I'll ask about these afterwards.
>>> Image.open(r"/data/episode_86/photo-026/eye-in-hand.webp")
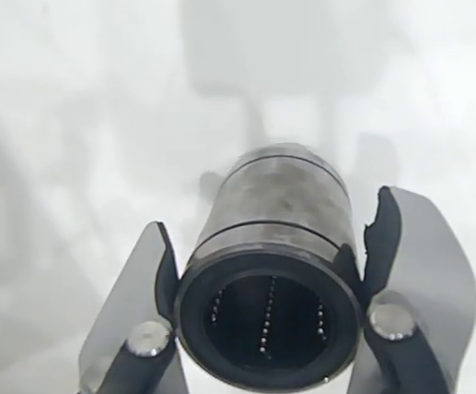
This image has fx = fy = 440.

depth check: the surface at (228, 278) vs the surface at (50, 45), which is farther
That's the surface at (50, 45).
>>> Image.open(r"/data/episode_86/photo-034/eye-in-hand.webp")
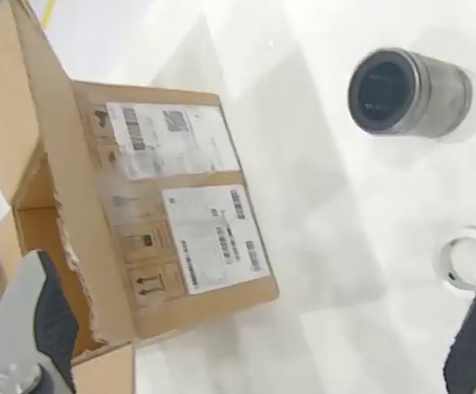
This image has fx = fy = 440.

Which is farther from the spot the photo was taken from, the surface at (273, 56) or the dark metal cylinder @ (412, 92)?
That's the surface at (273, 56).
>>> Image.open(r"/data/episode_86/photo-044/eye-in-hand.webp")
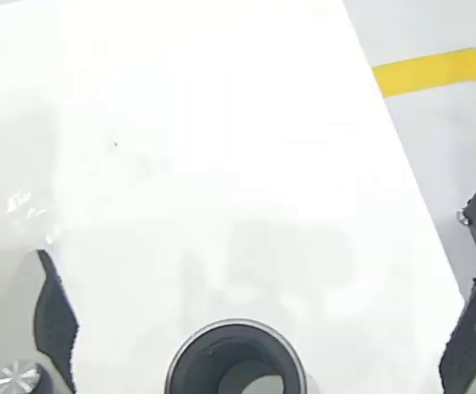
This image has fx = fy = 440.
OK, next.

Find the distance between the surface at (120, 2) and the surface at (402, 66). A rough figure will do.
roughly 87 centimetres
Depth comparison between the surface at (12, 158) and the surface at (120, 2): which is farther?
The surface at (120, 2) is the farther one.
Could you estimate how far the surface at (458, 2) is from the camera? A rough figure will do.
That's 113 centimetres.
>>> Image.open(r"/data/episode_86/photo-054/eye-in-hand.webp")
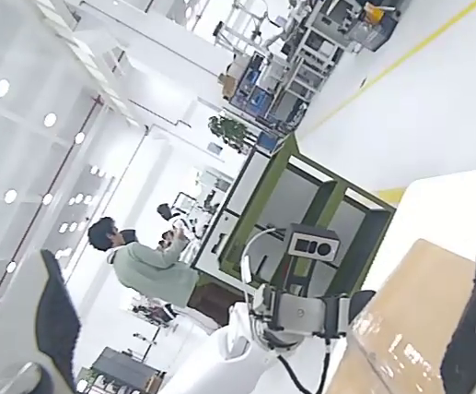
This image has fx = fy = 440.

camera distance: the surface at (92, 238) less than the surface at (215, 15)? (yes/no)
Yes
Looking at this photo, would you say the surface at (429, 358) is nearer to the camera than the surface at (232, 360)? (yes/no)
Yes
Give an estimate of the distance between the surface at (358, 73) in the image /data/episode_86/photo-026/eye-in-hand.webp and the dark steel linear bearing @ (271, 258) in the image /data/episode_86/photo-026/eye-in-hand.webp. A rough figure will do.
I'd say 9 centimetres.
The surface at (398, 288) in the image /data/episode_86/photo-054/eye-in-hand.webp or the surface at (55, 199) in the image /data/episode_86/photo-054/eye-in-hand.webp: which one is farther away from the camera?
The surface at (55, 199) in the image /data/episode_86/photo-054/eye-in-hand.webp is deeper.
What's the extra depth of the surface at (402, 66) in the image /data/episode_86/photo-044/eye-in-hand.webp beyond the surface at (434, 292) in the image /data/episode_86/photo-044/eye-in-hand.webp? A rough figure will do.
Roughly 84 centimetres.
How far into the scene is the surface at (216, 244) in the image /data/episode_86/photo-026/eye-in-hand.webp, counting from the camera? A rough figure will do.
11 centimetres.
